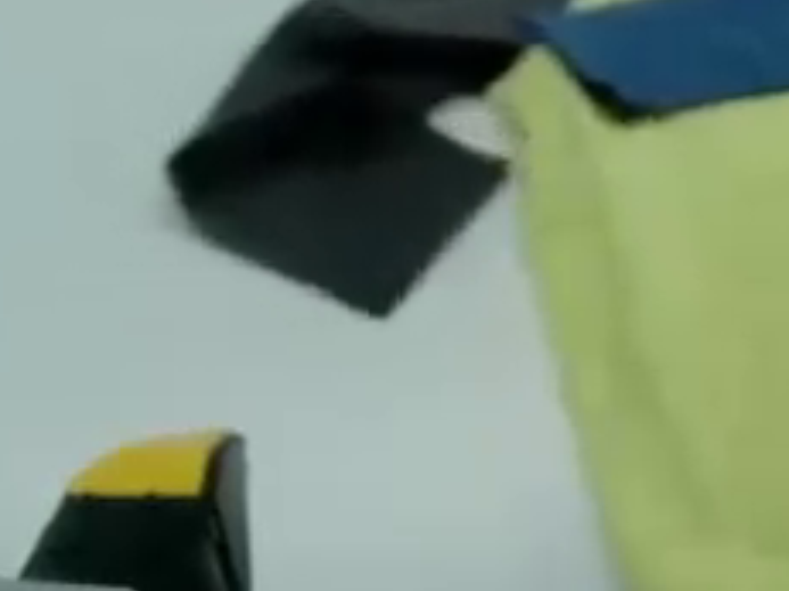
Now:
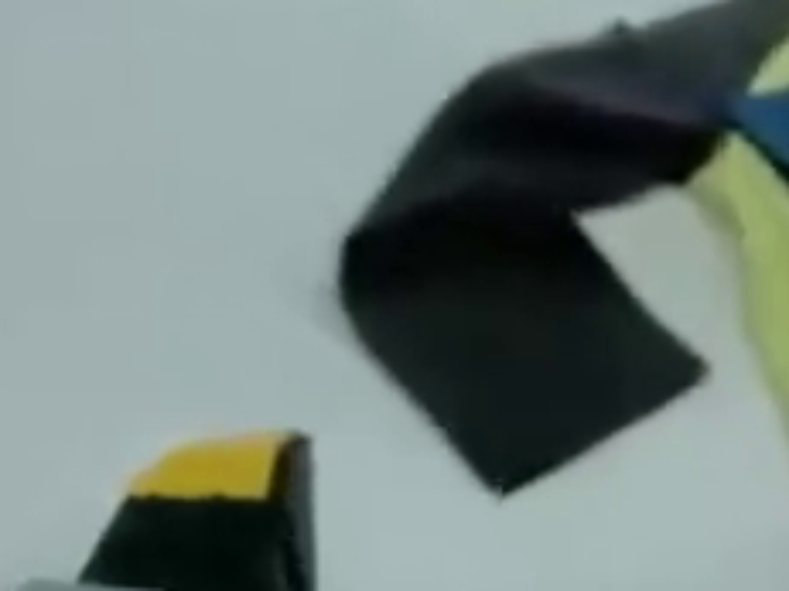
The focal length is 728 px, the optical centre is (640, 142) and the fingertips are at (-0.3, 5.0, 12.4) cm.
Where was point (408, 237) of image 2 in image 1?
[224, 150]
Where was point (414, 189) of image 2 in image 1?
[236, 105]
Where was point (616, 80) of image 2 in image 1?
[436, 1]
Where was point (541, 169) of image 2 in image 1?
[353, 83]
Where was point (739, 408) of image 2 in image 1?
[501, 307]
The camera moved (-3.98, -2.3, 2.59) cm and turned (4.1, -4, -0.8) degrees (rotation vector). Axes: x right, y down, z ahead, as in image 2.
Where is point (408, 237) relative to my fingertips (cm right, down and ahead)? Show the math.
In image 1: (224, 150)
Lens distortion: too large to triangulate
Estimated depth ≈ 26.7 cm
Right of the camera ≈ -8.9 cm
Down from the camera ≈ 3.6 cm
From the fingertips = (right, down, depth) - fingertips = (-8.9, 3.6, 26.7) - (-0.3, 5.0, 12.4) = (-8.6, -1.4, 14.3) cm
Would closing now pinch that exact spot? no
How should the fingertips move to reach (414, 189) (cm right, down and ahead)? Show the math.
In image 1: (236, 105)
Lens distortion: too large to triangulate
Estimated depth ≈ 28.7 cm
Right of the camera ≈ -9.2 cm
Down from the camera ≈ 1.9 cm
From the fingertips = (right, down, depth) - fingertips = (-9.2, 1.9, 28.7) - (-0.3, 5.0, 12.4) = (-8.9, -3.1, 16.3) cm
Would closing now pinch that exact spot? no
